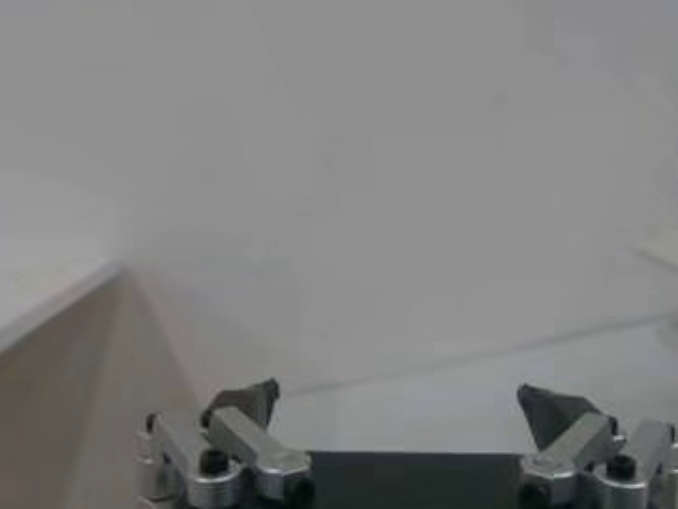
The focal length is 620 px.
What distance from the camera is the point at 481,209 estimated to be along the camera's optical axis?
2.124ft

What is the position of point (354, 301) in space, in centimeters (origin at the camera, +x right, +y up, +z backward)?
(1.7, -5.2, -68.6)

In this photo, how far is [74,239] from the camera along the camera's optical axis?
2.269 feet

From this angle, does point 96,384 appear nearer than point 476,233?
No

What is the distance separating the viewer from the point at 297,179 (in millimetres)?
654

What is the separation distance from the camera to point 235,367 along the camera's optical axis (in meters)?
0.721

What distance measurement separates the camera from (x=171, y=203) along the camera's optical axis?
0.672 meters

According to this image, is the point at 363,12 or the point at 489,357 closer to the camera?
the point at 363,12

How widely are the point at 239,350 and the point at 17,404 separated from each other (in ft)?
0.911

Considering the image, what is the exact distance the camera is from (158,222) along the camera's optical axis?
2.227ft

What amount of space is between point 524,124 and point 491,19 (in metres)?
0.109

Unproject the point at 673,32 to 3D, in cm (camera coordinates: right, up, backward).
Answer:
(33.2, 22.0, -58.8)

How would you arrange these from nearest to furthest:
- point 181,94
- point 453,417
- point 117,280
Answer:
1. point 453,417
2. point 181,94
3. point 117,280

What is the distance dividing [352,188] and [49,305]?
1.005 feet

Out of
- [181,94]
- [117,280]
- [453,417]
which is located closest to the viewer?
[453,417]

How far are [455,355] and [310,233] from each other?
0.213 metres

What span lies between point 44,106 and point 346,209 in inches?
13.02

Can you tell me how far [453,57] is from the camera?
1.997 ft

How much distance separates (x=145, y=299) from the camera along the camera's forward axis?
2.314 feet

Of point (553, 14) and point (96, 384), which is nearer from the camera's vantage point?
point (553, 14)

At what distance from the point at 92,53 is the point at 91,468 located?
0.486 metres

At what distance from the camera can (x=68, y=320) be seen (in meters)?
0.717

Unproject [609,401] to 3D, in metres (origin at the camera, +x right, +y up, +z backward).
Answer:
(0.244, -0.132, -0.545)
